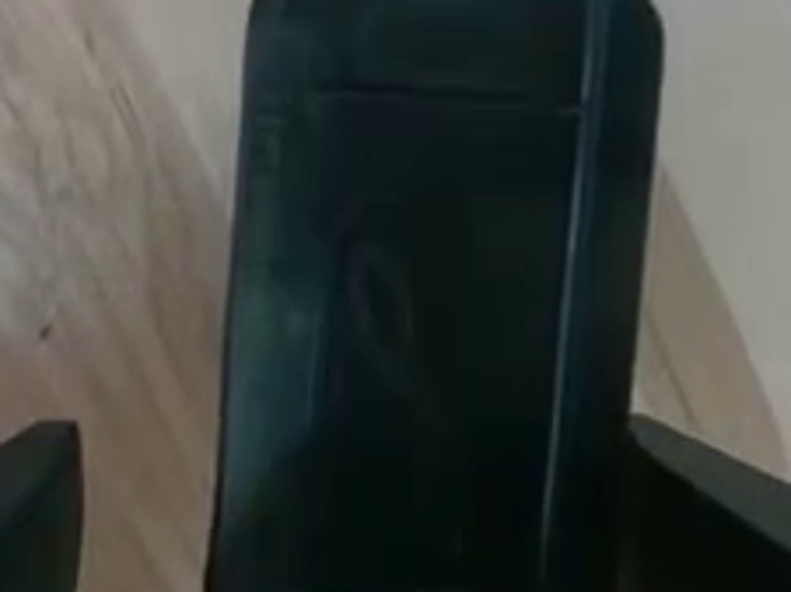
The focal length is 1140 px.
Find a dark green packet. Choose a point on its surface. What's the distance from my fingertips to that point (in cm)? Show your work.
Where the fingertips would meet: pixel (357, 472), depth ≈ 11.0 cm
Dark green packet: pixel (428, 338), depth ≈ 8.3 cm
Ahead = object depth - fingertip depth = 8.3 - 11.0 = -2.7 cm
Right of the fingertips ≈ 0.3 cm
Down from the fingertips ≈ -1.4 cm
Straight-line distance = √(ahead² + right² + down²) = √((-2.7)² + 0.3² + (-1.4)²) = 3.1 cm
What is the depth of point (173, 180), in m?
0.166
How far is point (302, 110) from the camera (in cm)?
8.3
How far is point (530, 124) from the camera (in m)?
0.082
